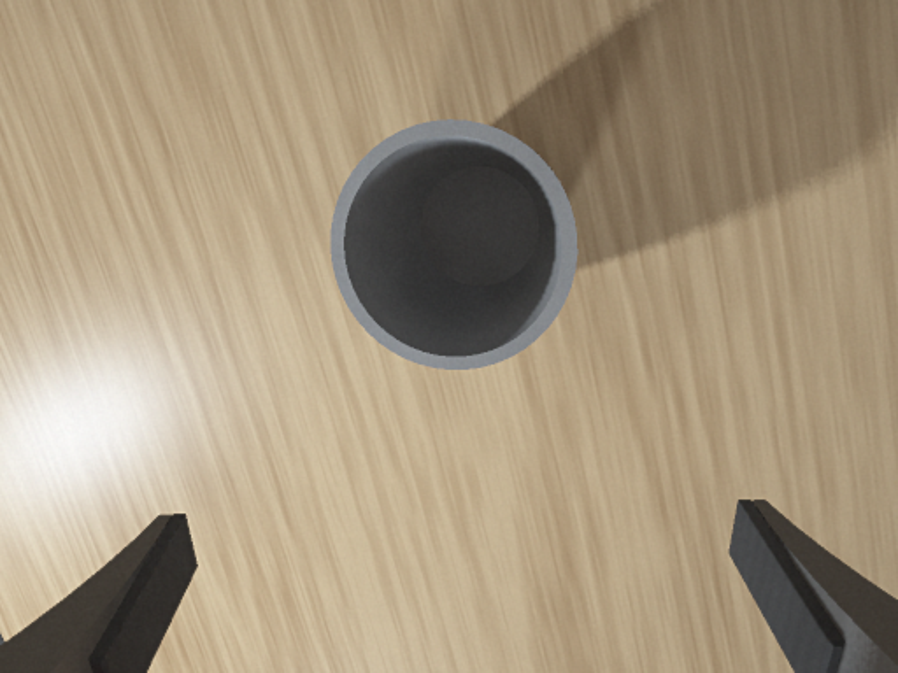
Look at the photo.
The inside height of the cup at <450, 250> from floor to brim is 6.2 centimetres.
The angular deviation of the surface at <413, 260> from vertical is 14°.
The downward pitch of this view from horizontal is 72°.
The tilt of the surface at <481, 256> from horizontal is 0°.
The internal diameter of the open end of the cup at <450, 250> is 6.1 centimetres.
